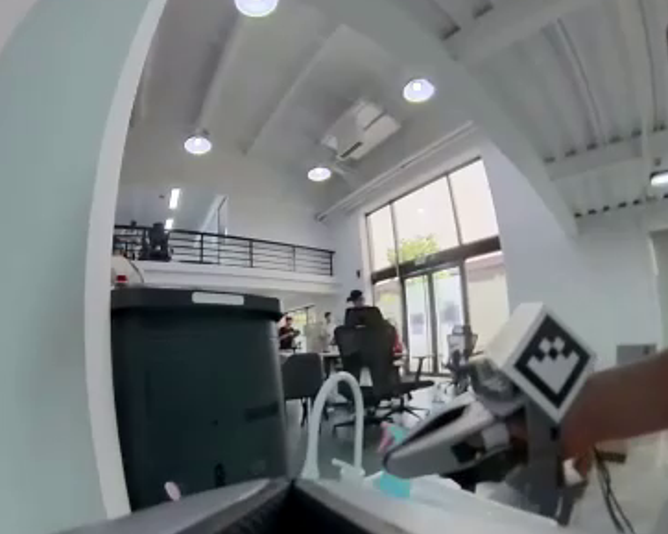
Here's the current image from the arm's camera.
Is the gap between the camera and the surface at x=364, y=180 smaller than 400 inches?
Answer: yep
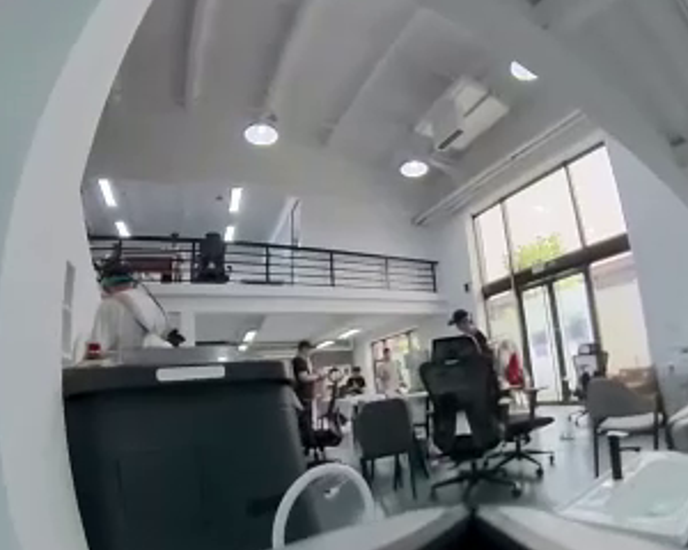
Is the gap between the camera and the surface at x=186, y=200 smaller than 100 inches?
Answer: nope
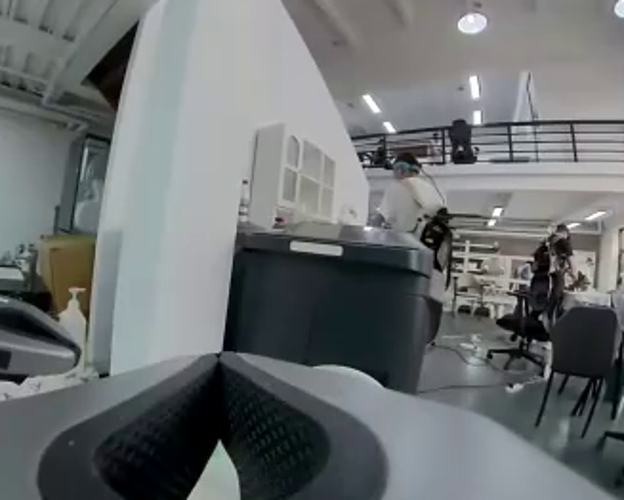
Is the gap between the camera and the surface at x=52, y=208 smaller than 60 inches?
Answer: nope
